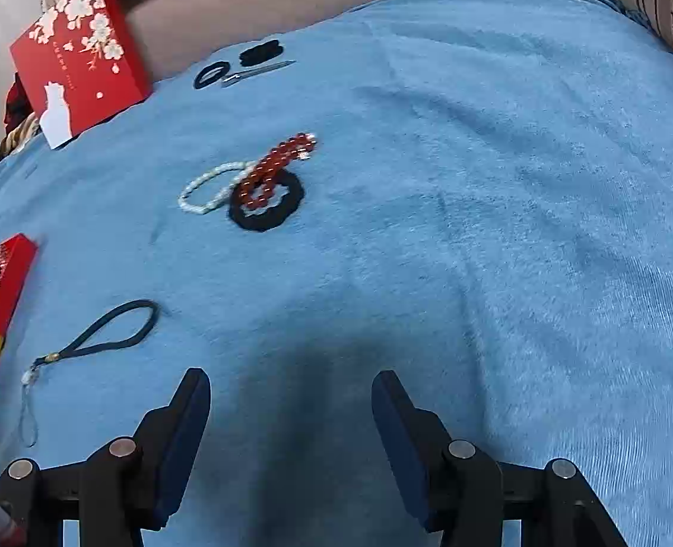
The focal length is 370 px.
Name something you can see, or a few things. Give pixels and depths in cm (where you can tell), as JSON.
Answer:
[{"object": "red bead bracelet", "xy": [278, 165]}, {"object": "red lid", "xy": [81, 56], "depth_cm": 37.3}, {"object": "black hair tie", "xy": [272, 214]}, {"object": "white bead bracelet", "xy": [207, 192]}, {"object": "dark cord strap", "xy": [99, 335]}]

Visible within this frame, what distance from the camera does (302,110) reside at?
273 mm

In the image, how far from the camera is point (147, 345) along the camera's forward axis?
19.4 centimetres

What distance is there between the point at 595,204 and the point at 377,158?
13.4 cm

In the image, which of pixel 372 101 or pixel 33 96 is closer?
pixel 372 101

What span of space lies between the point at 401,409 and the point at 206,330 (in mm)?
132

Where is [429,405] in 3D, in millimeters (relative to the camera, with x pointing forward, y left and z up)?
(135, -38, -52)

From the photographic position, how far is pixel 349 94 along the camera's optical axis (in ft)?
0.86

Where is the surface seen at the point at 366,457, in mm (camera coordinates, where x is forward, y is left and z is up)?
(130, -13, -72)

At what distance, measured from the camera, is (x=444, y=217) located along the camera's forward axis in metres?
0.18

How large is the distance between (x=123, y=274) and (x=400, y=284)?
0.642 ft

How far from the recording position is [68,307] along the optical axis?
235 millimetres

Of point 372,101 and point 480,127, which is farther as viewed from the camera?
point 372,101

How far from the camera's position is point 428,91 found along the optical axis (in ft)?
0.76

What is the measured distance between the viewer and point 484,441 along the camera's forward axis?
11.9 cm

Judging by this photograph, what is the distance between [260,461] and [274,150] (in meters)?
0.20

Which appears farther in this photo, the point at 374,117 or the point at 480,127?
the point at 374,117

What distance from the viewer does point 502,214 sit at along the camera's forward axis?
17.0cm
